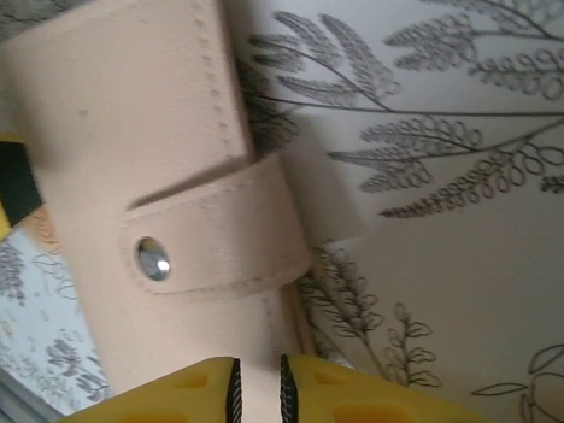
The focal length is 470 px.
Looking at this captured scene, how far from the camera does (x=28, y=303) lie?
0.198m

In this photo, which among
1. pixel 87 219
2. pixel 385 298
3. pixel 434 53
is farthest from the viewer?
pixel 87 219

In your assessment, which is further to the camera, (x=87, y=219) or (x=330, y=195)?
(x=87, y=219)

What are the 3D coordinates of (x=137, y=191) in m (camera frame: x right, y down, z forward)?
(-0.030, -0.004, 0.096)

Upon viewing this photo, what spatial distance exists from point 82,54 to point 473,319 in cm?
8.8

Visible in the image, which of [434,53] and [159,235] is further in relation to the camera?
[159,235]

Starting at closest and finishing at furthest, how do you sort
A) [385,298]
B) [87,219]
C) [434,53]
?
1. [434,53]
2. [385,298]
3. [87,219]

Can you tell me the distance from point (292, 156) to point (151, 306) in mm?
49

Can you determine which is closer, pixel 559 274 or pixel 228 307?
pixel 559 274

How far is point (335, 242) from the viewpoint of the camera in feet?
0.300

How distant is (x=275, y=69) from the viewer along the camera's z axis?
0.085 m

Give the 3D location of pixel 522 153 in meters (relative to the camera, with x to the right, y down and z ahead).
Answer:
(0.034, -0.008, 0.067)

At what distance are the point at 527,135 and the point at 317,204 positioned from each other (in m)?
0.038

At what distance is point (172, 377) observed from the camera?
8.0cm

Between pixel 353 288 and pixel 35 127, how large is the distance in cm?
8.3

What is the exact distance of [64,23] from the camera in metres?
0.091

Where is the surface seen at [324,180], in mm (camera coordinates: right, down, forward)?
(8, -6, 88)

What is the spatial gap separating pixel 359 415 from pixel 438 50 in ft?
0.182

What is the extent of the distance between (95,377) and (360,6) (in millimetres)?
169

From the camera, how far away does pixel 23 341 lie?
0.219 meters

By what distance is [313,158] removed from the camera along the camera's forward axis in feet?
0.287

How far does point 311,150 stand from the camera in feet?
0.286

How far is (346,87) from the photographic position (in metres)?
0.079
